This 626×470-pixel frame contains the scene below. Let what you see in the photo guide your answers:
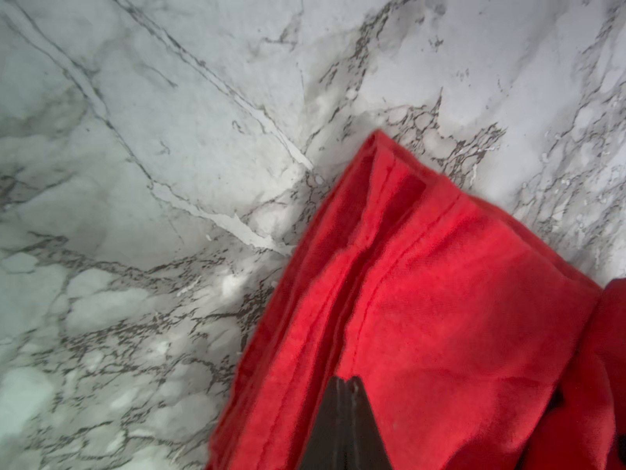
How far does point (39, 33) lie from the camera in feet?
0.383

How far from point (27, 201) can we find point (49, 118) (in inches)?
1.33

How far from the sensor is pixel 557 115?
179 mm

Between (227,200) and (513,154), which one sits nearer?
(227,200)

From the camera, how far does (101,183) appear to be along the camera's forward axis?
0.416 feet

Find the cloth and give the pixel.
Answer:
(443, 305)

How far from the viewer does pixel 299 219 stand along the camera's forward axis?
148 millimetres

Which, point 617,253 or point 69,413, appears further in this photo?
point 617,253

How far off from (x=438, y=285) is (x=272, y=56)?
154 mm

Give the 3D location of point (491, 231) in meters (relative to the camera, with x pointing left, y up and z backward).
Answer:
(-0.118, 0.002, -0.162)

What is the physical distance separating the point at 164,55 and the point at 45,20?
0.040m

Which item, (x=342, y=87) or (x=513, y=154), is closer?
(x=342, y=87)

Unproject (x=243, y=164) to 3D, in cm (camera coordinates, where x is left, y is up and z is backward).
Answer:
(3.4, 3.3, -13.8)

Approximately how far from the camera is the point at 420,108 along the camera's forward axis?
155mm

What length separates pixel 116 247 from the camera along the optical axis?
0.131 metres

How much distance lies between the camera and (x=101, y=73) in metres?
0.122

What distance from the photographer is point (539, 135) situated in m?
0.177

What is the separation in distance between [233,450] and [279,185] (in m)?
0.135
